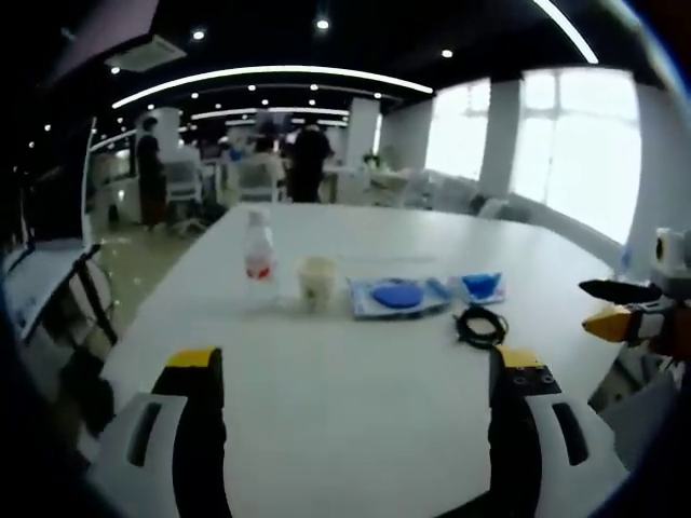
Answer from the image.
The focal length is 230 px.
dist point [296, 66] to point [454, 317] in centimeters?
I get 427.3 cm.
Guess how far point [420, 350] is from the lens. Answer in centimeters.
It's roughly 32.9 cm from the lens.
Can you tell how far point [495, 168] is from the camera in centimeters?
It's about 254.3 cm away.
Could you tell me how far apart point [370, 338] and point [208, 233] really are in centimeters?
Approximately 63.2 cm.
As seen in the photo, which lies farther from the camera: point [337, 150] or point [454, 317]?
The farther one is point [337, 150].
